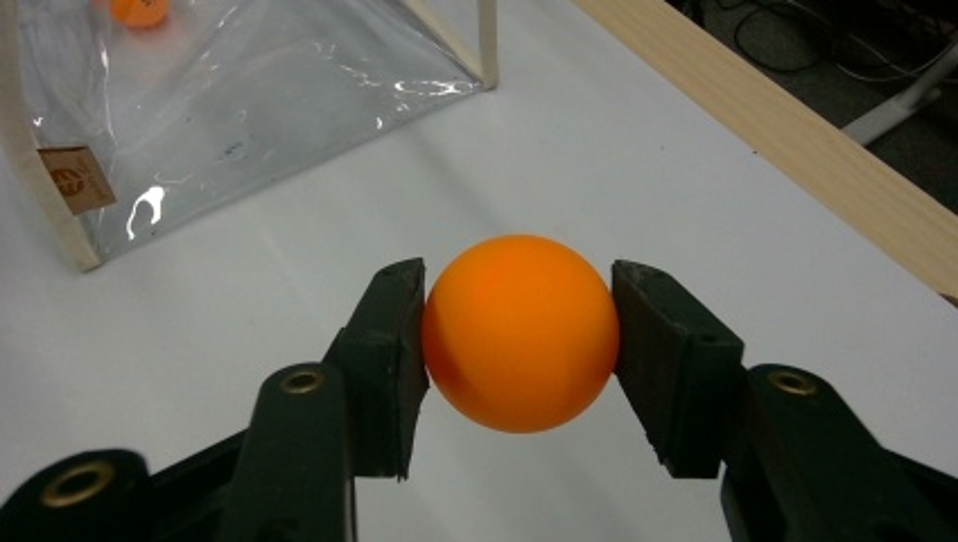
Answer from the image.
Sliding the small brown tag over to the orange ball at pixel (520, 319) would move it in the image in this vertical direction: down.
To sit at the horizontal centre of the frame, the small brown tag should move right.
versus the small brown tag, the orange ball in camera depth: closer
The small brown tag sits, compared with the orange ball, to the left in the photo.
